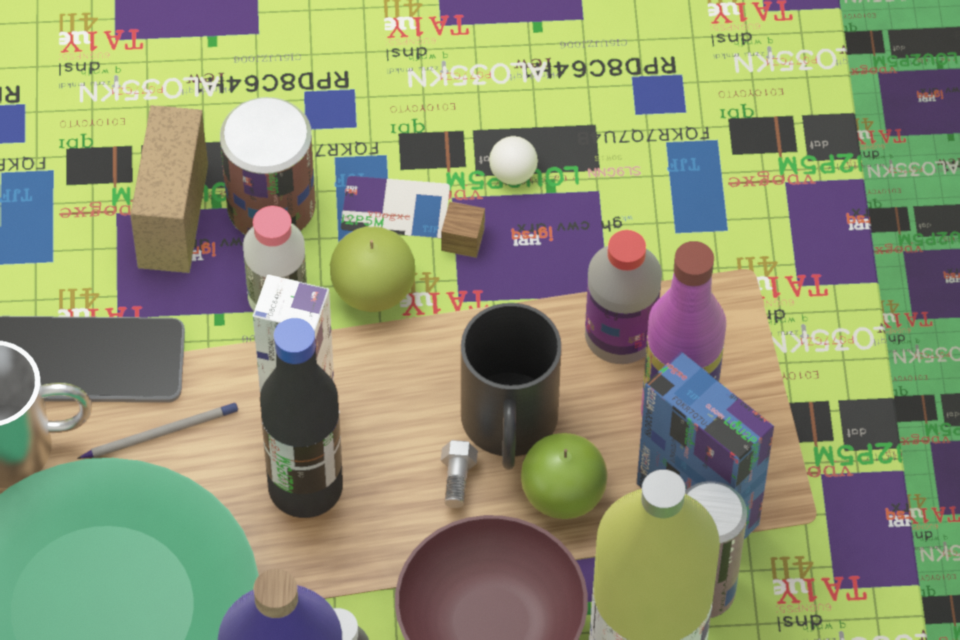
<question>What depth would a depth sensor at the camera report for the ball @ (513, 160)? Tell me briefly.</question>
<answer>About 9.8 feet.</answer>
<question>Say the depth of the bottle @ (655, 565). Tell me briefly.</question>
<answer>It's 8.4 feet away.</answer>
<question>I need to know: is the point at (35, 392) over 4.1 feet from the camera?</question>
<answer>Yes</answer>
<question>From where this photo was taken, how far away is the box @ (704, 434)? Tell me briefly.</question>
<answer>Approximately 8.9 feet.</answer>
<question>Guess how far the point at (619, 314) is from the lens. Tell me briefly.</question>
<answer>9.4 feet, roughly.</answer>
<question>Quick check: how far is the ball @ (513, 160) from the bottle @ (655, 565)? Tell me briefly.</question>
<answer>1.8 feet</answer>
